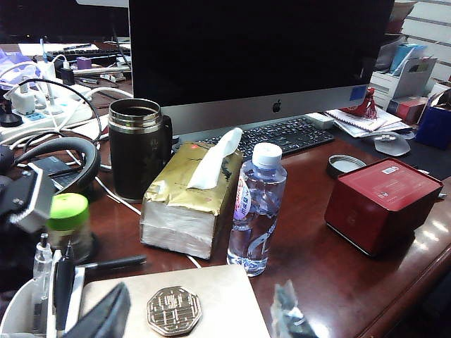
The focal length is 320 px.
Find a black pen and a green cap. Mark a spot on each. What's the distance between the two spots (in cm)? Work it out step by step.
Black pen: pixel (65, 265), depth ≈ 27.0 cm
Green cap: pixel (69, 211), depth ≈ 38.6 cm
Offset in the image plane ≈ 6.2 cm
Depth offset = 38.6 − 27.0 = 11.6 cm
Straight-line distance = √(offset in the image plane² + depth offset²) = √(6.2² + 11.6²) = 13.2 cm
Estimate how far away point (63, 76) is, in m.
0.878
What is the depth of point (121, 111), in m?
0.506
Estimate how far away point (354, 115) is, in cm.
99.0
